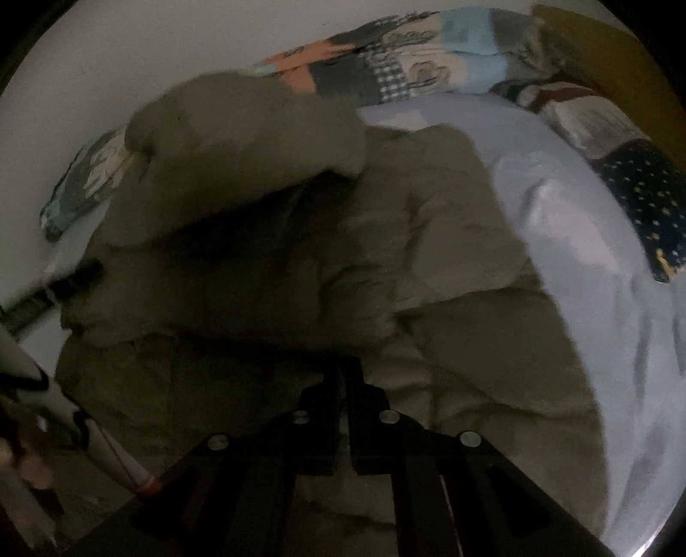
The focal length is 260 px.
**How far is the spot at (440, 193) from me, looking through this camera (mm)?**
about 174 mm

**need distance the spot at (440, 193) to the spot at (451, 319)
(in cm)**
about 9.3 cm

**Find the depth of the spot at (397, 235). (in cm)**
about 15.8 cm

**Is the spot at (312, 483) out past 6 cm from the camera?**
yes

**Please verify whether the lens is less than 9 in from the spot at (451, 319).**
yes

